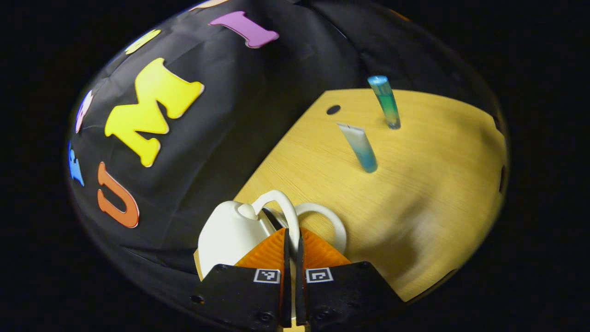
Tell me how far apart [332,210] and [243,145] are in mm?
418

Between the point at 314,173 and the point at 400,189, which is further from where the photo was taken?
the point at 314,173

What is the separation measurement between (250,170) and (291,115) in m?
0.308

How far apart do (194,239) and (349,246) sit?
28.08 inches

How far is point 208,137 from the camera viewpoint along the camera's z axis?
439mm

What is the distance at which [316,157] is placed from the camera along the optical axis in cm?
37.4

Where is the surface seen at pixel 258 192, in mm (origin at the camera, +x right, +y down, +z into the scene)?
(-107, 80, 438)

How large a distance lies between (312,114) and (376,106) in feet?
0.784

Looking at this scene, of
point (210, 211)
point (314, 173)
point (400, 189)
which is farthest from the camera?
point (210, 211)

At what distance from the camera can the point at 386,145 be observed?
0.874 feet

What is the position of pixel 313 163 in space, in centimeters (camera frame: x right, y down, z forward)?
(5.0, -1.6, 37.0)

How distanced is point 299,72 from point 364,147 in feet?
1.794

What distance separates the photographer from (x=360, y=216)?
22.3 centimetres

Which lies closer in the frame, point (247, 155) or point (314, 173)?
point (314, 173)

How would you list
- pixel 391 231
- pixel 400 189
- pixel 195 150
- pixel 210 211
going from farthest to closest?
pixel 210 211
pixel 195 150
pixel 400 189
pixel 391 231

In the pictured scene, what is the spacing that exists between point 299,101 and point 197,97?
0.416 m

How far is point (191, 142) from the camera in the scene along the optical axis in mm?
410

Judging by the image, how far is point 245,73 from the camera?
16.01 inches

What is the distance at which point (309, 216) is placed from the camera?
277 mm

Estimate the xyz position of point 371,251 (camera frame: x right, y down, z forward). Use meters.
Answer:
(0.123, 0.146, 0.174)

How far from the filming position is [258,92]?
47.1cm

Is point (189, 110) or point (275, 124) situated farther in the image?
point (275, 124)

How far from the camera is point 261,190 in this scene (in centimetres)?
43.4
